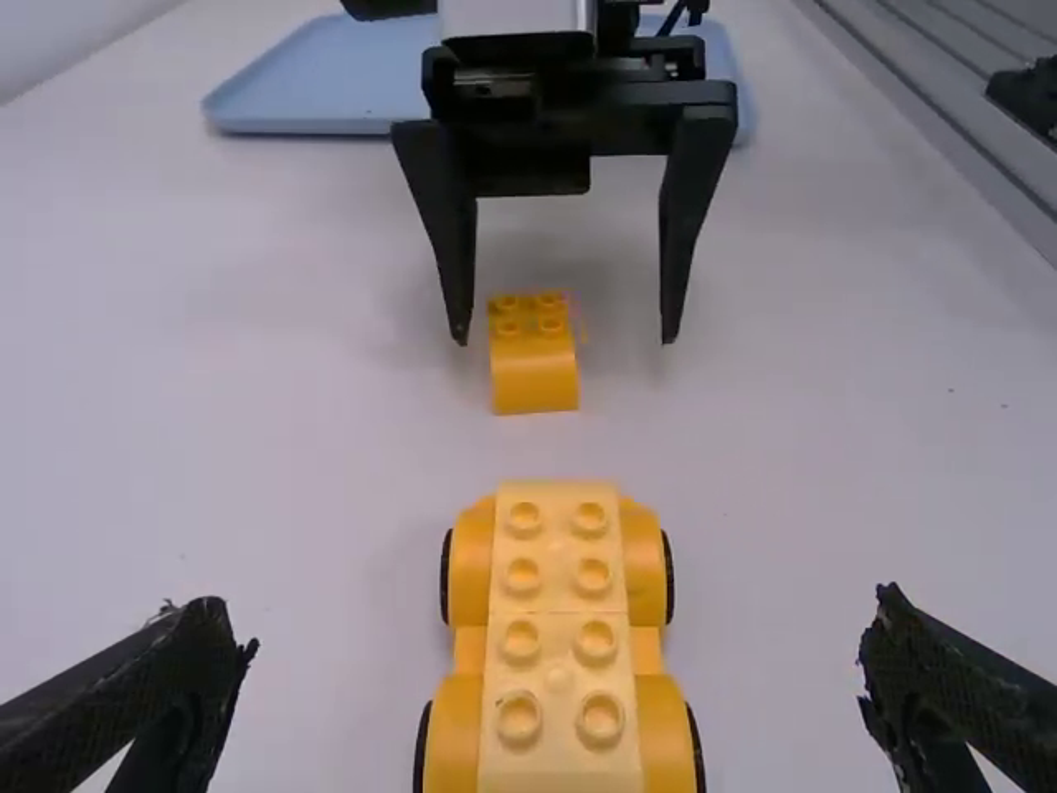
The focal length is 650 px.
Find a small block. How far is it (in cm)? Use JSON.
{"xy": [534, 380], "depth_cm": 23.9}
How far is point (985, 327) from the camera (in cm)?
28.3
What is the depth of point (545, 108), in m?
0.22
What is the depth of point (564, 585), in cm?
15.1
